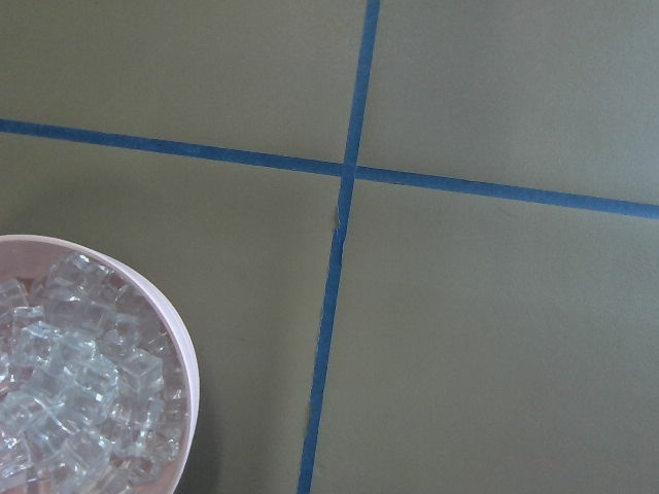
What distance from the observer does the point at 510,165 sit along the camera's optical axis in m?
0.36

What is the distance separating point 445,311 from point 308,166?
15.2 centimetres

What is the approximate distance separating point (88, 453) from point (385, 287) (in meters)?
0.23

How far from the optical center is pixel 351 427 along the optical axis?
0.36 meters

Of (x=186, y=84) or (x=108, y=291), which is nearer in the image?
(x=108, y=291)

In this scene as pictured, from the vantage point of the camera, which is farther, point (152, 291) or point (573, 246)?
point (573, 246)

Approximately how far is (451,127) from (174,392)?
27.3cm

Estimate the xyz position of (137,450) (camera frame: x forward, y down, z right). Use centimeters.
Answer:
(31.5, 13.6, -12.8)

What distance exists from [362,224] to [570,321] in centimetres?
17.3

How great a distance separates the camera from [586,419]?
1.174 feet

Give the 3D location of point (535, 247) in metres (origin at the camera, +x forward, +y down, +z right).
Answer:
(0.359, 0.001, 0.155)

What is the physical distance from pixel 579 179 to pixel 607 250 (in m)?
0.06

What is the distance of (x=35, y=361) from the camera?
0.31 metres

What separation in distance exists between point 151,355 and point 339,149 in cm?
19.8

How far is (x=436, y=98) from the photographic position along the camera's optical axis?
36.2 cm

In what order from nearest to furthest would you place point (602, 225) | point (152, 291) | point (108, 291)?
point (152, 291), point (108, 291), point (602, 225)

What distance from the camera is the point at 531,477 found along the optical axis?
0.36m

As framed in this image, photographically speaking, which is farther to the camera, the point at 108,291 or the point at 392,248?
the point at 392,248

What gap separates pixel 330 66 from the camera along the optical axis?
0.36m

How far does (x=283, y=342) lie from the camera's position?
365 millimetres

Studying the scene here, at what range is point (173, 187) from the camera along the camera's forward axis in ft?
1.21

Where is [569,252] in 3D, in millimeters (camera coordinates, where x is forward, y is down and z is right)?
(358, 5, 180)

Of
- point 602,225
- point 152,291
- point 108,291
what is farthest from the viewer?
point 602,225
